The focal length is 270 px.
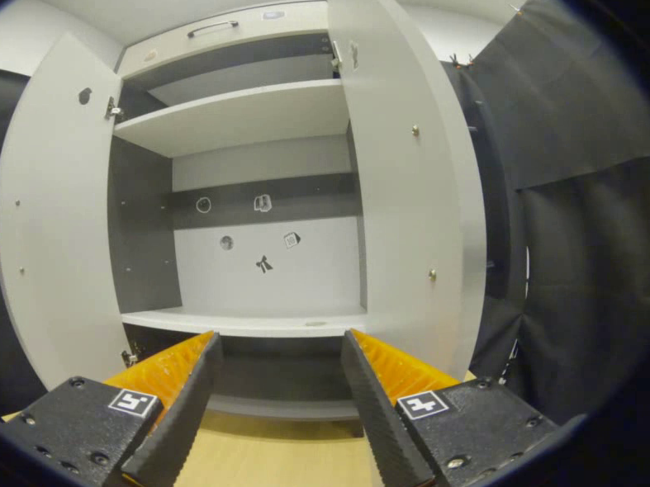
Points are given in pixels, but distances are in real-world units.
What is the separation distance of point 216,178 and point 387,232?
55.2 centimetres

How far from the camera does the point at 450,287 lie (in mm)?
127

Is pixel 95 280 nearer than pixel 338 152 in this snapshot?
Yes

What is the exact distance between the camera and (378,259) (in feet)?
1.006

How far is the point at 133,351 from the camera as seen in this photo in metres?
0.421

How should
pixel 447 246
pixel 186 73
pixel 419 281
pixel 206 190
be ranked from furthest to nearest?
pixel 206 190 → pixel 186 73 → pixel 419 281 → pixel 447 246

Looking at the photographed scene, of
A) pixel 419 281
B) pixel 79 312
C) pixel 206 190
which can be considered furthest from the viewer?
pixel 206 190

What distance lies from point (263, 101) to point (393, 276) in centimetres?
40.3

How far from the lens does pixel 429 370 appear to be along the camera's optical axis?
0.102 m

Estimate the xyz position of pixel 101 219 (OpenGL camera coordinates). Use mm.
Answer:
(-433, 50, -379)

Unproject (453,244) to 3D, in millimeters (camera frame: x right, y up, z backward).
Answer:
(66, -1, -123)

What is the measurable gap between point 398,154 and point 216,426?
0.711 meters

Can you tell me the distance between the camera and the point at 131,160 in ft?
1.529

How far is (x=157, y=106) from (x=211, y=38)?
283 millimetres

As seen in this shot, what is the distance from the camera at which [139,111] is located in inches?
17.57

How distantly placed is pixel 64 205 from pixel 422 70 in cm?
53.6

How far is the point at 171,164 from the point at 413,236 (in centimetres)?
71.8

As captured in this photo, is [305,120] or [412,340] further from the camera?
[305,120]

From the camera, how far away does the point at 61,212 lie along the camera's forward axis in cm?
28.1

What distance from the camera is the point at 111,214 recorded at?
41.8cm

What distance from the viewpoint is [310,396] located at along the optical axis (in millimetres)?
483

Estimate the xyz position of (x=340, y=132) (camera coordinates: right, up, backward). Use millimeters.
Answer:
(47, 305, -595)
